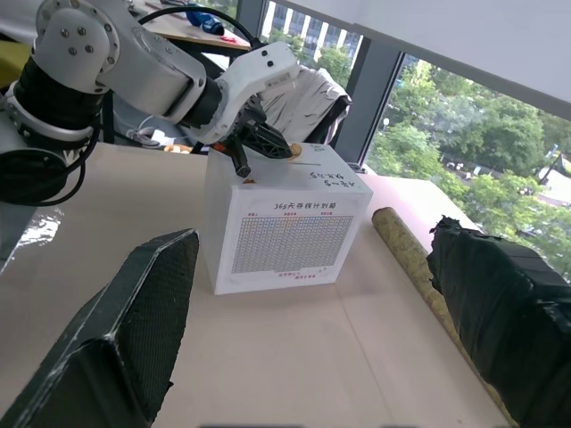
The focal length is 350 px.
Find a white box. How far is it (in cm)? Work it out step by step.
Position in the image: (280, 231)
Endpoints: (281, 159), (291, 287)
Size in the image = √((291 - 281)² + (287 - 159)²) = 128 px
True size ≈ 14.7 cm
Depth = focal length × true size / size in the image = 350 × 14.7 / 128 = 40.2 cm
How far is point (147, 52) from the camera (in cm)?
26.0
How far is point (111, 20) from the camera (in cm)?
24.4
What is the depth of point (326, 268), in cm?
41.6
